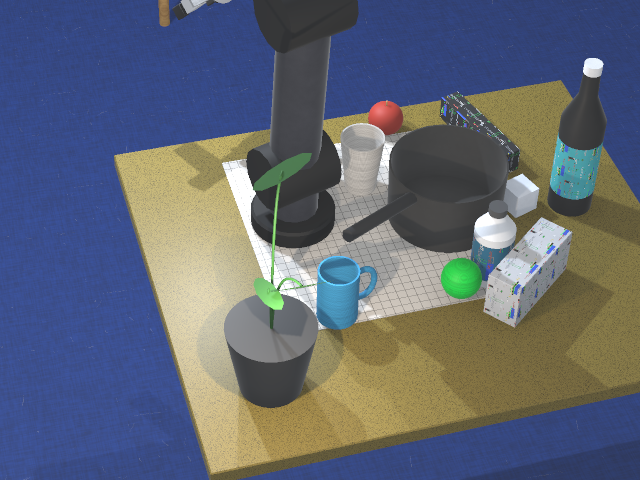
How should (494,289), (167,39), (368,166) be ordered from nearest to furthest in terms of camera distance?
(494,289) → (368,166) → (167,39)

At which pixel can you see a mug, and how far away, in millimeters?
[341, 291], 2482 millimeters

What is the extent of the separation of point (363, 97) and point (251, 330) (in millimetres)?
1857

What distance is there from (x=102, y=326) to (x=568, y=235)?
1.310 m

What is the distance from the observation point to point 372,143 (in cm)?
275.5

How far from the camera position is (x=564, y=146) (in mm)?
2657

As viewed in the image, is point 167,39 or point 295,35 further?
point 167,39

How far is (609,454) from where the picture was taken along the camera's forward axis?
3.311 metres

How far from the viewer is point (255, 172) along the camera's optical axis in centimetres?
263.0

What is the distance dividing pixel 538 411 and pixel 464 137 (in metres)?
0.532

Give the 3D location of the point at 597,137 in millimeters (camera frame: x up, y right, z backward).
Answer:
(169, 457, -2633)

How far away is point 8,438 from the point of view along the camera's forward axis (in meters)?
3.303

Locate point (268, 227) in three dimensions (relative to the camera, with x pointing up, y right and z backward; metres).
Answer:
(0.021, -0.086, -2.657)

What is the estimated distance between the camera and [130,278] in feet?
11.961

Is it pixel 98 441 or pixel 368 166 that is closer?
pixel 368 166

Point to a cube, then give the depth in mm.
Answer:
(520, 195), 2716 mm

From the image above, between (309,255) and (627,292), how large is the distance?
0.527 m

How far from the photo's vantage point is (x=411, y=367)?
2.490 m

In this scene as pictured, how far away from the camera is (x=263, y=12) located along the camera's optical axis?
238.2 centimetres
